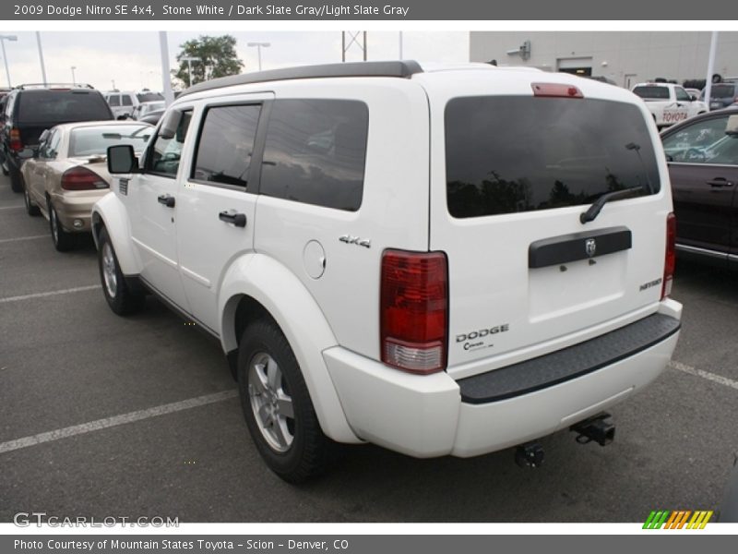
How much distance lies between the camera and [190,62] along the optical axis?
58.6 m

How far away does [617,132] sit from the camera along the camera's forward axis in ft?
9.59

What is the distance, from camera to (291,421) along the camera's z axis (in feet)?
10.0

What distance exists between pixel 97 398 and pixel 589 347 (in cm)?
306

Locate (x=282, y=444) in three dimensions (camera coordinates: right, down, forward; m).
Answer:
(-0.42, 0.82, 3.06)

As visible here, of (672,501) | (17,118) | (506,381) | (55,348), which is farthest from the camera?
(17,118)

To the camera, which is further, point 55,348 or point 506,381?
point 55,348

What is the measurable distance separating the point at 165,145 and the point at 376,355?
103 inches

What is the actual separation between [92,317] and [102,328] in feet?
1.23

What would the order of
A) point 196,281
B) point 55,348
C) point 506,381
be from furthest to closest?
point 55,348 > point 196,281 > point 506,381

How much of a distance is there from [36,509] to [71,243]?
5907 millimetres

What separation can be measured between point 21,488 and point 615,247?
305 centimetres

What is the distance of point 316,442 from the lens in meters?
2.79

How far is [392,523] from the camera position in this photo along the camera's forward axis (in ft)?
9.18

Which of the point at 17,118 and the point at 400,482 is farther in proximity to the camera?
the point at 17,118

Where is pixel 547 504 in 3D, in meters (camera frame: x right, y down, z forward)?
(0.83, 1.06, 2.89)

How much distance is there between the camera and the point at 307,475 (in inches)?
115

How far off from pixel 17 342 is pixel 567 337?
4431mm

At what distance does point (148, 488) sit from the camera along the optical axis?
10.00ft

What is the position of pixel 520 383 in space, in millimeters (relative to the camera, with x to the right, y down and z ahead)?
(589, 414, 2422)

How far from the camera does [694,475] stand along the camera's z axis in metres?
3.09

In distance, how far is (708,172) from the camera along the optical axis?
227 inches

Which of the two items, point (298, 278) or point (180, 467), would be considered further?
point (180, 467)
